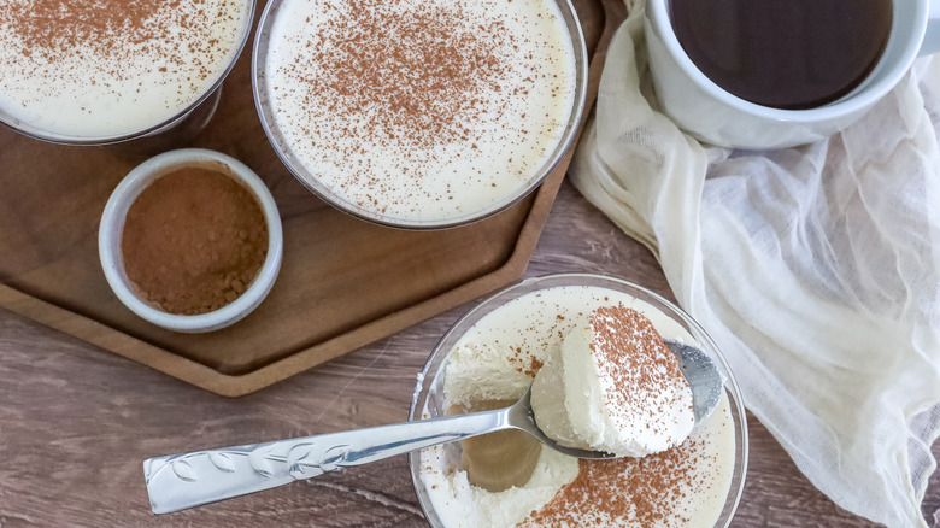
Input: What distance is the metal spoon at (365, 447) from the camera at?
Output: 36.3 centimeters
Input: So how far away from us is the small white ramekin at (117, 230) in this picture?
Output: 39.9 centimeters
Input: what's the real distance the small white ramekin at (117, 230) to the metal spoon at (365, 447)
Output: 10.7 centimeters
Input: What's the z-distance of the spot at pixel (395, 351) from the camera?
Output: 41.3 centimeters
